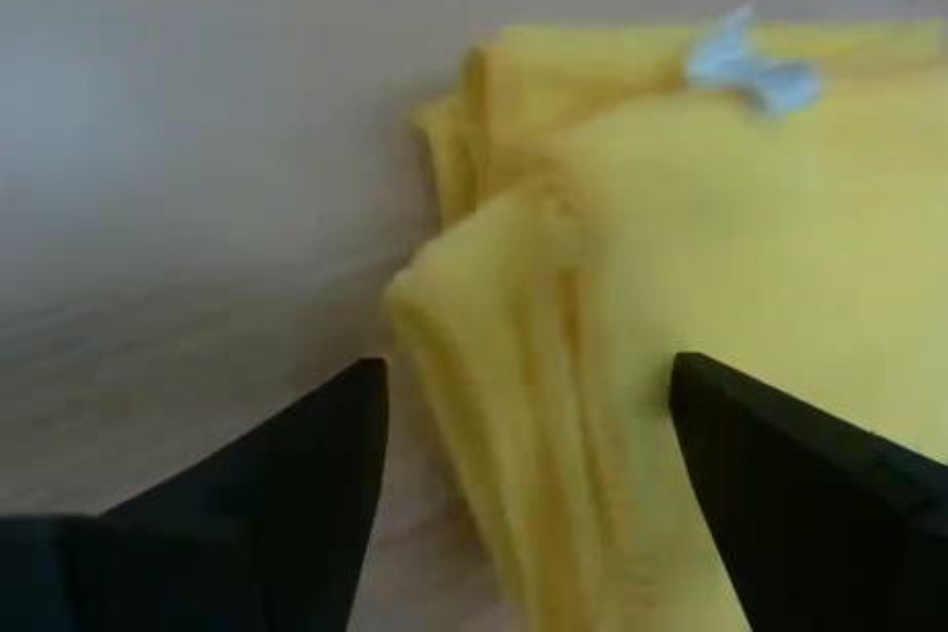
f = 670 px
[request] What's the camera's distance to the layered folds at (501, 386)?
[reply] It's 0.098 m away.
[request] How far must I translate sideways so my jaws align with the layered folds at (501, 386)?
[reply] 0.005 m to the left, roughly.
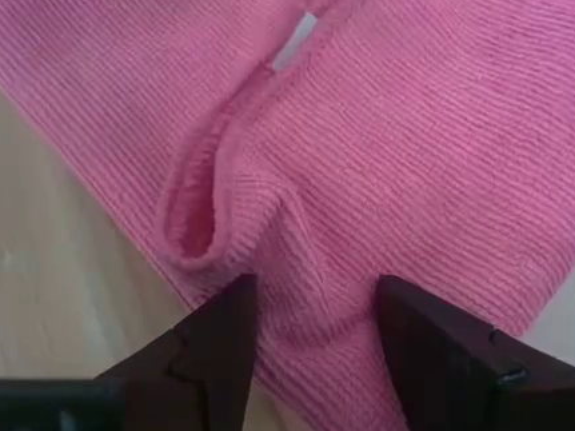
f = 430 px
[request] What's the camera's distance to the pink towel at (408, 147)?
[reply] It's 0.117 m away.
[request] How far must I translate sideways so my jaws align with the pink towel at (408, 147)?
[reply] 0.025 m to the right, roughly.
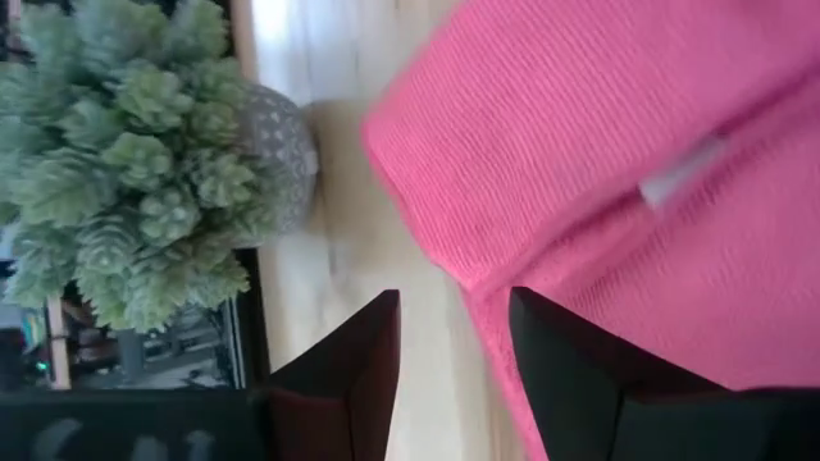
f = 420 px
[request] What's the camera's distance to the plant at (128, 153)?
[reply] It's 0.141 m away.
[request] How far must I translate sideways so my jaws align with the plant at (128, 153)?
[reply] 0.108 m to the left, roughly.
